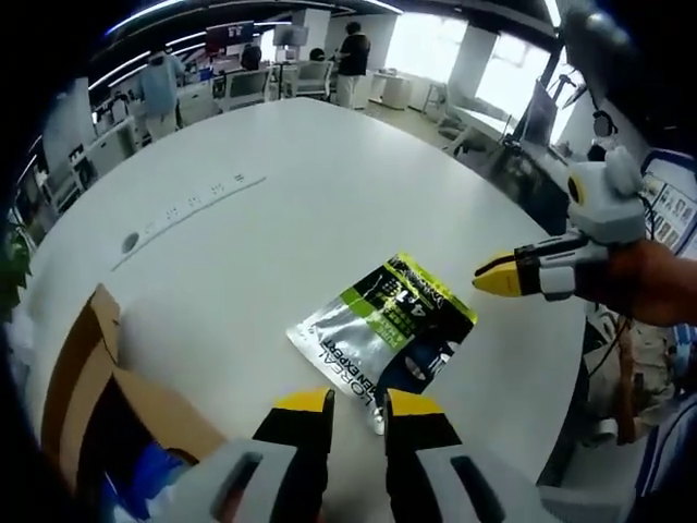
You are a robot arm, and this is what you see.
how far away is the table @ (272, 163) from the green-and-silver pouch @ (383, 329)
(in mm) Format: JSON
Answer:
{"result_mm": 339}
how far away is the surface at (524, 324) from the surface at (477, 336)
(in mm) Format: JSON
Answer:
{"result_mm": 91}
how far away is the surface at (357, 211) from the surface at (350, 241)
(in mm) Format: JSON
Answer:
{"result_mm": 58}
how far away is the surface at (252, 372) from the surface at (456, 276)
(in mm) Format: JSON
Answer:
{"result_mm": 247}
distance camera the table @ (272, 163)
(in mm) Format: JSON
Answer:
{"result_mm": 347}
Estimate the camera's range to the surface at (524, 324). (in mm) Format: JSON
Answer:
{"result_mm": 244}
Give the depth of the green-and-silver pouch @ (383, 329) relative to the camera. (in mm) Format: JSON
Answer:
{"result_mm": 211}
